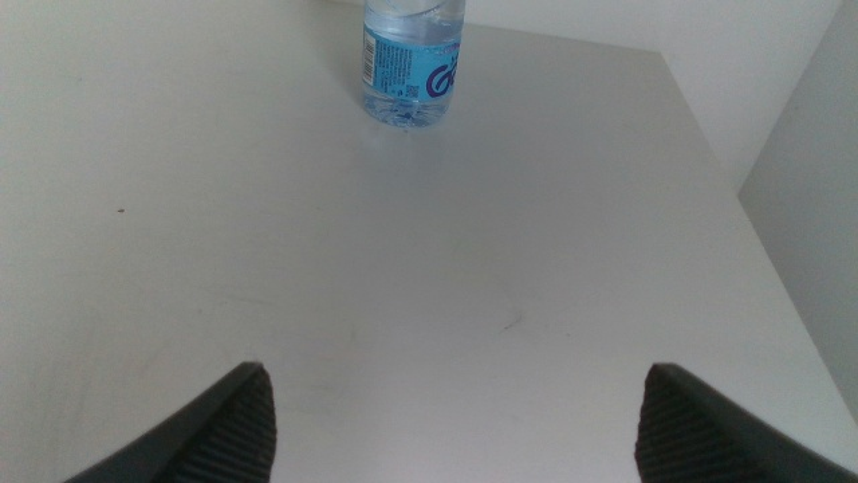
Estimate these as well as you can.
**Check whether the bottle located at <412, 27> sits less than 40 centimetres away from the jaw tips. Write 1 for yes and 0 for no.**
1

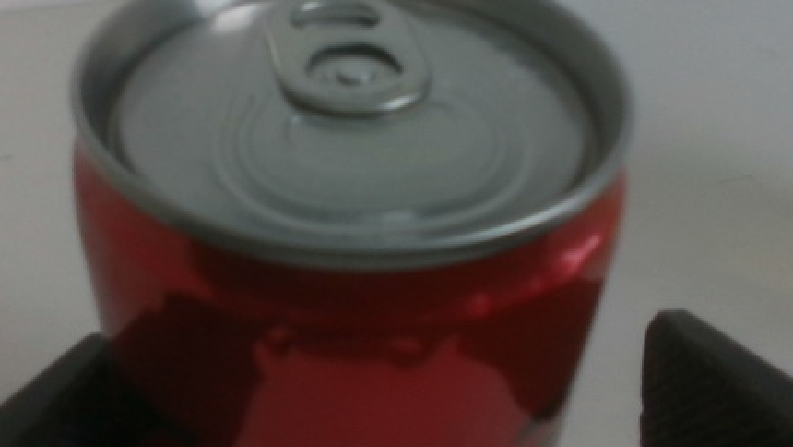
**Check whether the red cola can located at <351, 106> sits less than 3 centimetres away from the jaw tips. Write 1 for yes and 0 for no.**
0

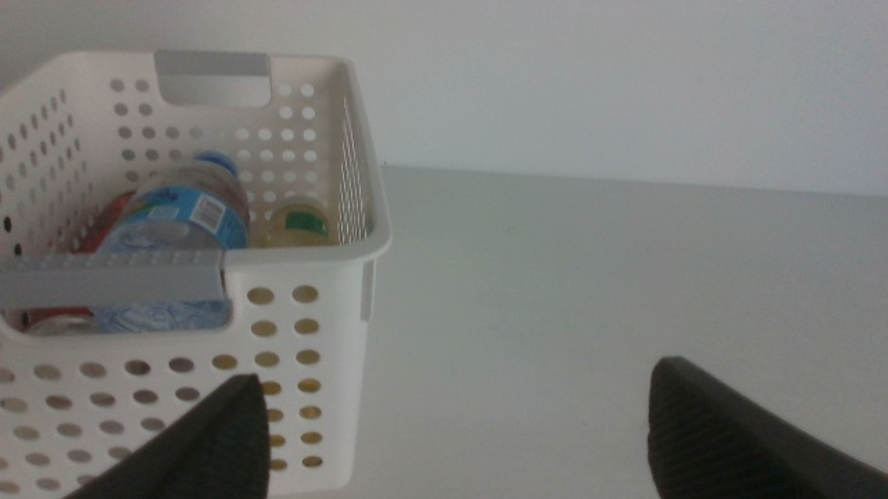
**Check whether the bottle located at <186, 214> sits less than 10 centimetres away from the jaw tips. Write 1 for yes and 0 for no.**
0

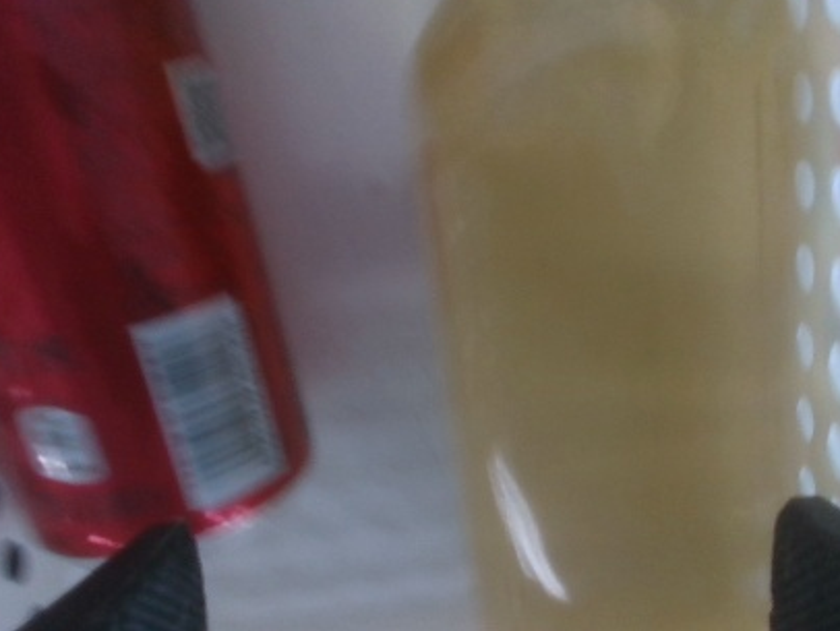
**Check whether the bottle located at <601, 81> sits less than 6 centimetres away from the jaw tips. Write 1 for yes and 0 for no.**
0

